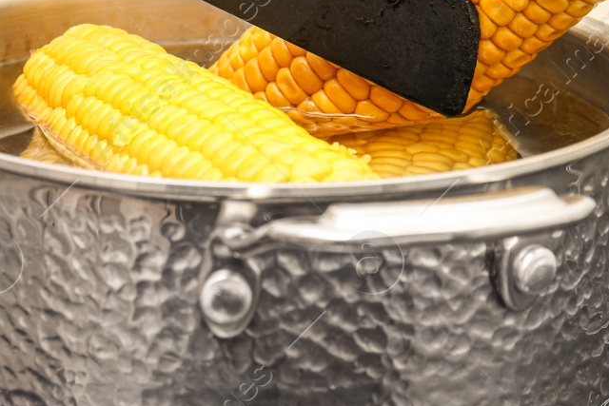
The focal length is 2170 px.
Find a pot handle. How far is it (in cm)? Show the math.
Position in the image: (397, 229)
Opposite edges: (205, 278), (595, 207)
Span in pixels = √((595 - 205)² + (278 - 207)²) = 396 px
Actual span ≈ 9.2 cm
Depth = focal length · actual span / span in pixels = 2170 · 9.2 / 396 = 50.4 cm
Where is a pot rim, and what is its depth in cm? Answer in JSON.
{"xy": [229, 191], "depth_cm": 50.0}
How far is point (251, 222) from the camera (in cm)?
50.3
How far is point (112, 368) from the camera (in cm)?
52.6
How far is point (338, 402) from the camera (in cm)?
52.2
